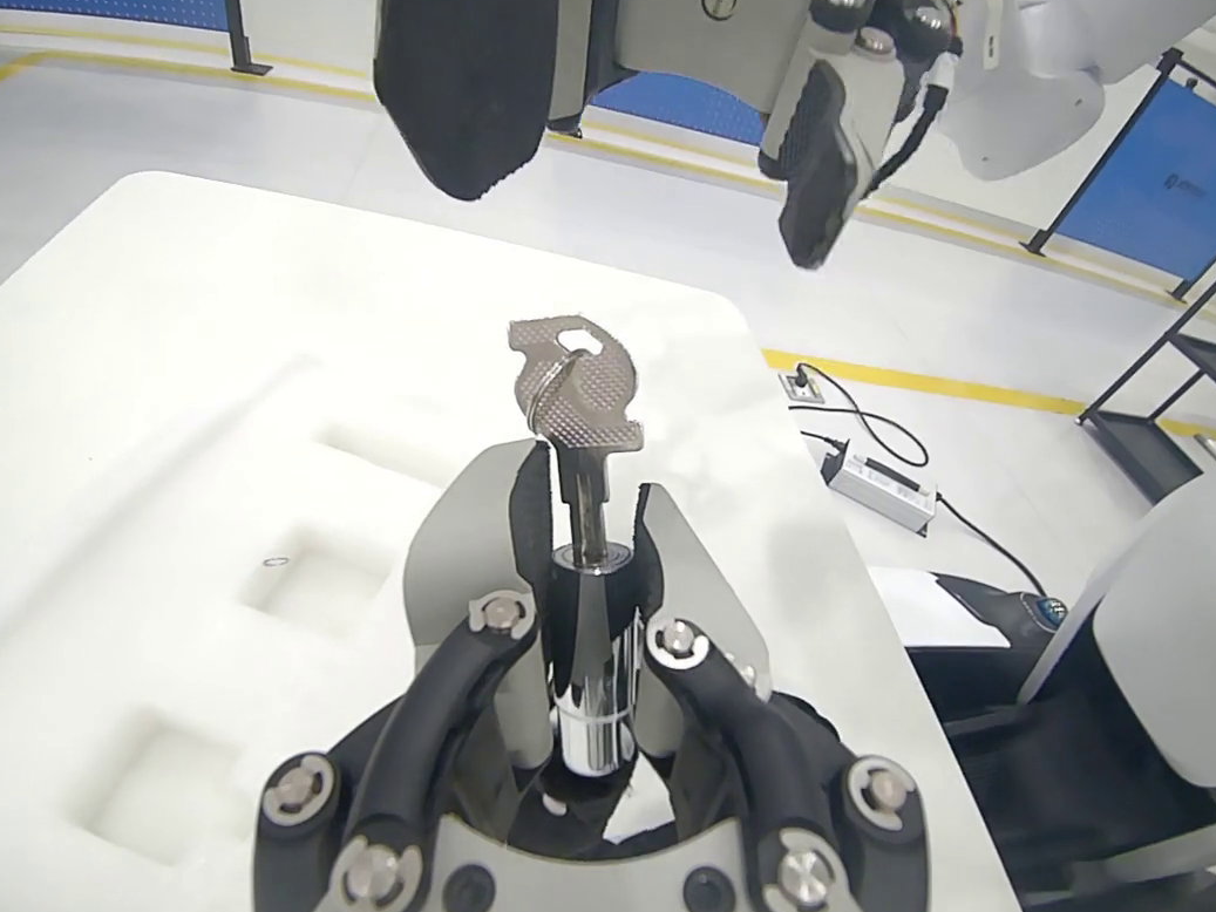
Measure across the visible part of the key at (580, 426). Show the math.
Actual size ~ 5.1 cm
Edge pixels: (567, 315), (597, 565)
Size in the image = sqrt((597 - 567)**2 + (565 - 315)**2) = 252 px
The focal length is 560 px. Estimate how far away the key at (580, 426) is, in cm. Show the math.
Depth = focal length * actual size / size in the image = 560 * 5.1 / 252 = 11.3 cm
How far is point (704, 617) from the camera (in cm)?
9.0
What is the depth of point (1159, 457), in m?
1.93
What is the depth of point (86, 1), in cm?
206.3
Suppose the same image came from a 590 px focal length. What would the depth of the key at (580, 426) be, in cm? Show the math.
Depth = focal length * actual size / size in the image = 590 * 5.1 / 252 = 11.9 cm
